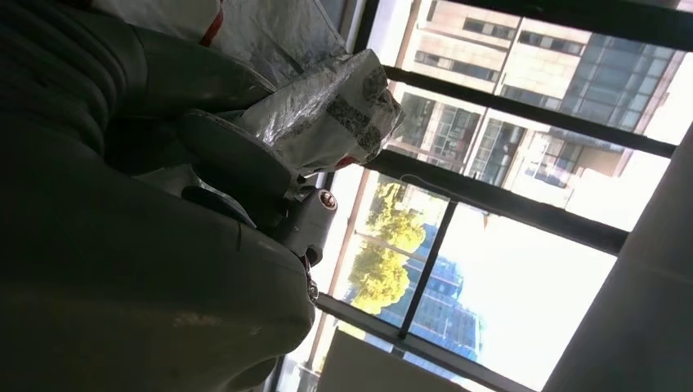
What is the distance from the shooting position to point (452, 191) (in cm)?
212.6

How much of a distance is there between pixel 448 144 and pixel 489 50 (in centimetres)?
57.5

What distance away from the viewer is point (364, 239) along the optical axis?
2.35m

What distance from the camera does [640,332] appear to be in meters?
1.76

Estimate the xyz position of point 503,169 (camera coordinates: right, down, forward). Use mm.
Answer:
(926, -181, 2051)

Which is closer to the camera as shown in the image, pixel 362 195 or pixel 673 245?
pixel 673 245

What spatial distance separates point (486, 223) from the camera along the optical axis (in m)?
2.11

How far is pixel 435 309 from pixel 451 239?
0.47 metres

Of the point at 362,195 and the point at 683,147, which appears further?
the point at 362,195

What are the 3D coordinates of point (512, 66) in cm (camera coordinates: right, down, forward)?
(94.2, -75.4, 196.7)

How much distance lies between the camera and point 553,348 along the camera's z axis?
2.05 metres

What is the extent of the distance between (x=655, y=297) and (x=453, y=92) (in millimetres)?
1478

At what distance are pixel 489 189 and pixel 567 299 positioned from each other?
0.76m

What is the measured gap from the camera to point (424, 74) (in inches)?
84.01

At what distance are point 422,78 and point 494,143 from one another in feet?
1.90

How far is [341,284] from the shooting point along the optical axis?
2441 mm

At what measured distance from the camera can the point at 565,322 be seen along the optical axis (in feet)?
6.61

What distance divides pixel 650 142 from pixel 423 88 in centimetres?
120.6

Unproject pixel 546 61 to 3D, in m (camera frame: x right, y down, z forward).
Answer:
(1.097, -0.758, 1.904)

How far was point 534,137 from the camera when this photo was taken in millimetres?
1977
